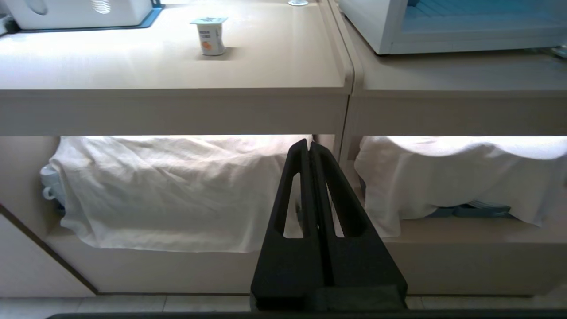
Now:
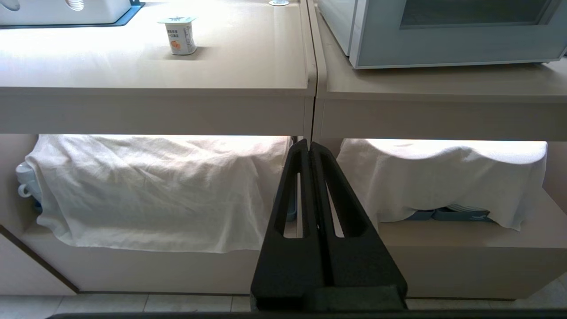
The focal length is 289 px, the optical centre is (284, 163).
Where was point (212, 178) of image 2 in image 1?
[235, 178]
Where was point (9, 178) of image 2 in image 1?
[33, 180]
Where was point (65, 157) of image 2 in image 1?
[88, 160]
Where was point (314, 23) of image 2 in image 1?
[340, 21]
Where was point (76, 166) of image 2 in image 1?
[99, 168]
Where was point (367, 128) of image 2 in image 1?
[399, 125]
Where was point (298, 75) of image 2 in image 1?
[332, 73]
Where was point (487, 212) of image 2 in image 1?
[508, 208]
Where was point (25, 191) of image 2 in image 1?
[50, 194]
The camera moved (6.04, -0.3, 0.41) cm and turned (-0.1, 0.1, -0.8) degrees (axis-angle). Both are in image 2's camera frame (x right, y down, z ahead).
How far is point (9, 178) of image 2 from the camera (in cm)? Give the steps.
In image 1: (33, 180)
Lens distortion: small
Corrected for the turn = (33, 180) rotated by (0.1, -0.1, 0.8) degrees = (32, 176)
Shift in x = 32 - 9 = 23 px
Pixels from centre = 32 - 284 = -252 px
Depth = (focal length · move right - pixels from centre · move ahead) / shift = (289 · 6.04 - (-252) · 0.41) / 23 = (1745.56 - (-103.32)) / 23 = 1848.88 / 23 = 80.4 cm
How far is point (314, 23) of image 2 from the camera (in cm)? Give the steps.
In image 1: (340, 21)
Lens distortion: small
Corrected for the turn = (340, 21) rotated by (0.1, -0.1, 0.8) degrees = (342, 21)
Shift in x = 342 - 314 = 28 px
Pixels from centre = 342 - 284 = 58 px
Depth = (focal length · move right - pixels from centre · move ahead) / shift = (289 · 6.04 - 58 · 0.41) / 28 = (1745.56 - 23.78) / 28 = 1721.78 / 28 = 61.5 cm
